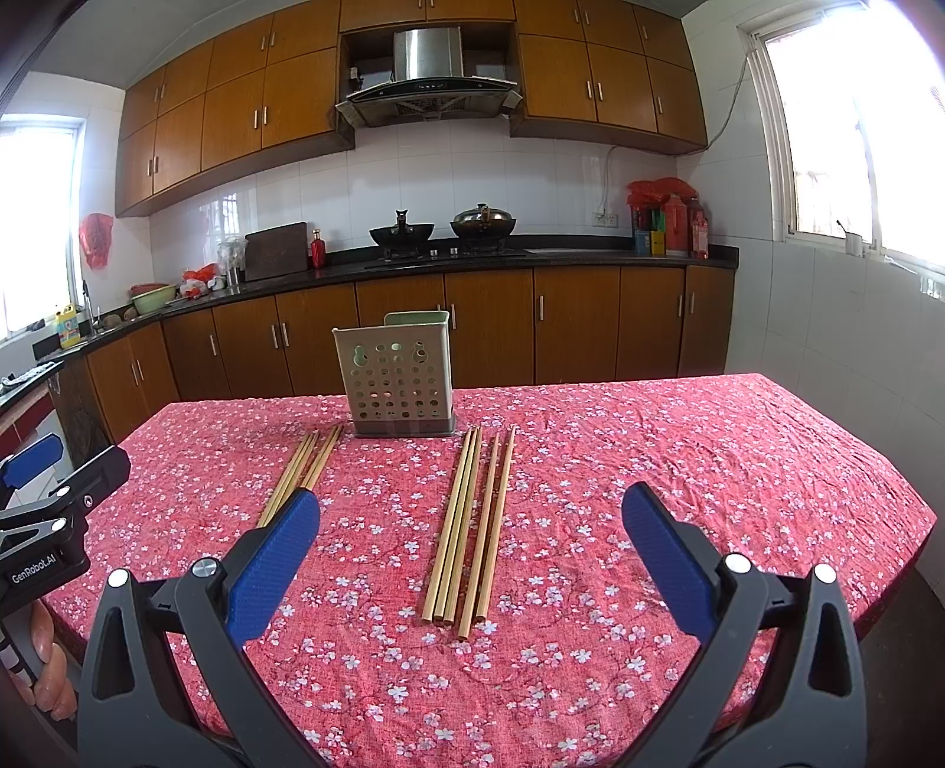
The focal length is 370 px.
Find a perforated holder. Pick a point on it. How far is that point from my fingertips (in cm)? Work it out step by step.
Where the fingertips would meet: pixel (474, 484), depth ≈ 12.9 cm
Perforated holder: pixel (395, 366), depth ≈ 41.3 cm
Forward = object depth - fingertip depth = 41.3 - 12.9 = 28.4 cm
Right of the fingertips ≈ -8.9 cm
Down from the fingertips ≈ -5.7 cm
Distance = √(forward² + right² + down²) = √(28.4² + (-8.9)² + (-5.7)²) = 30.3 cm
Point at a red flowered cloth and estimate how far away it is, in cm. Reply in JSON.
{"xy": [579, 651], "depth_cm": 18.0}
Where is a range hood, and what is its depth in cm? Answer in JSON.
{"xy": [428, 86], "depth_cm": 124.3}
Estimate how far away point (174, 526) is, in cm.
27.1
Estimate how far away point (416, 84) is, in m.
1.227
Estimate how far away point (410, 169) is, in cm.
177.6
